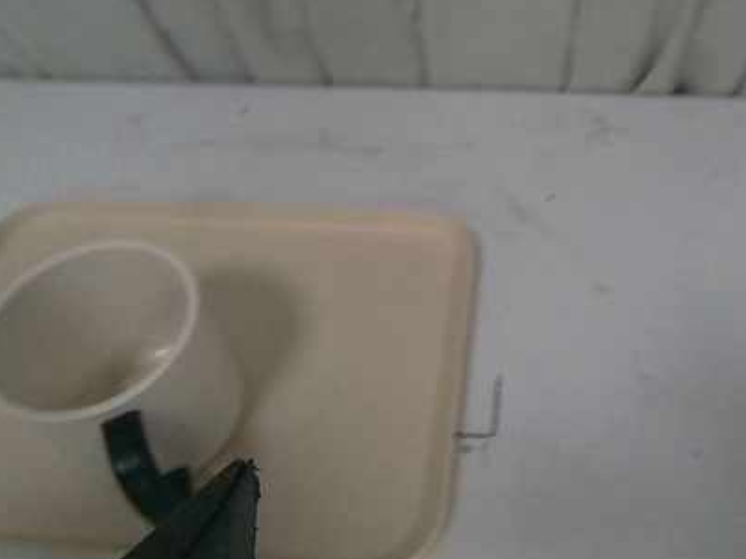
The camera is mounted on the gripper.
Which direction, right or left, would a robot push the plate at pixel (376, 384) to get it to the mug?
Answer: Left
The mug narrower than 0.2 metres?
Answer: Yes
